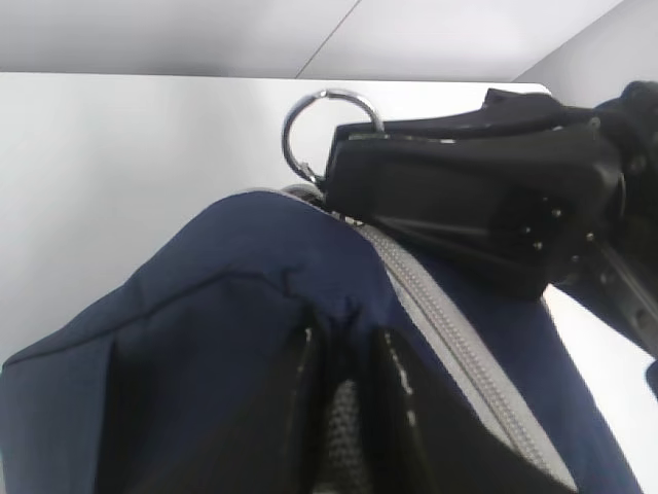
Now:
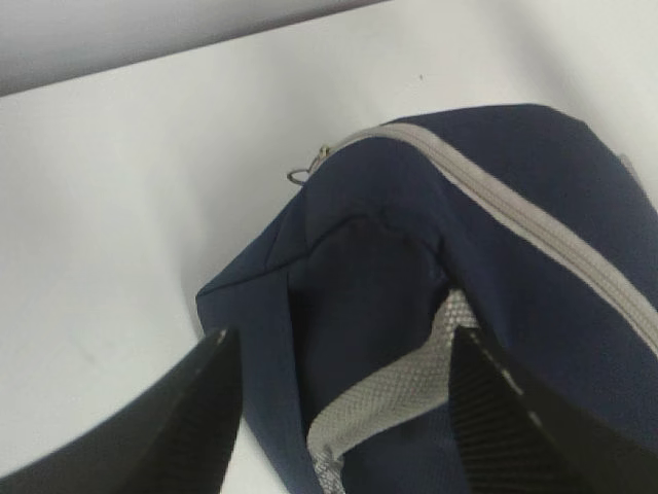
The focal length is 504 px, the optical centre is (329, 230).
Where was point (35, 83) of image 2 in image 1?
out of view
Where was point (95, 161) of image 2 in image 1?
out of view
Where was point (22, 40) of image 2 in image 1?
out of view
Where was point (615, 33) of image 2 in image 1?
hidden
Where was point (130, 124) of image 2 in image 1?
out of view
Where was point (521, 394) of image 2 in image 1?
on the gripper
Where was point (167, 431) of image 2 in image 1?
on the gripper
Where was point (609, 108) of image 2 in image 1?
hidden
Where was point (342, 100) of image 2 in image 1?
[227, 165]
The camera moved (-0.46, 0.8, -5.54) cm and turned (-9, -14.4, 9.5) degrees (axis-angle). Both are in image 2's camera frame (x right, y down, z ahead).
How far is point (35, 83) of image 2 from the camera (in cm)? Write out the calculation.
Same point in image 1: out of view, so can't triangulate
Estimated depth: about 40.6 cm
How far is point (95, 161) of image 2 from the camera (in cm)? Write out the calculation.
Same point in image 1: out of view, so can't triangulate
Estimated depth: about 35.1 cm
